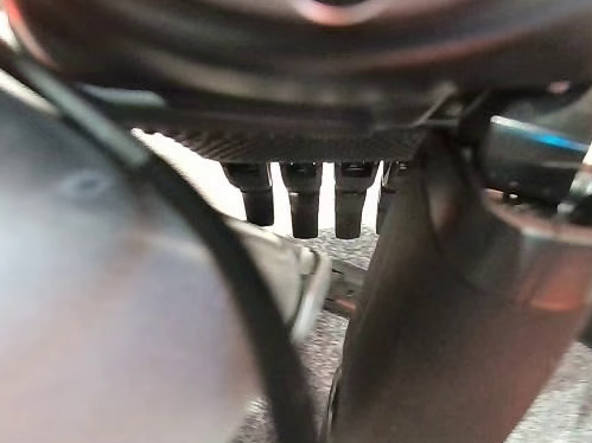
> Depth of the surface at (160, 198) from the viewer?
7.0 cm
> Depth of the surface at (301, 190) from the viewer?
14.6 cm
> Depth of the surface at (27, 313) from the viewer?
9.9 cm
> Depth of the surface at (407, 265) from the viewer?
6.0 cm
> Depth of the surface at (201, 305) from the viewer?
7.2 cm
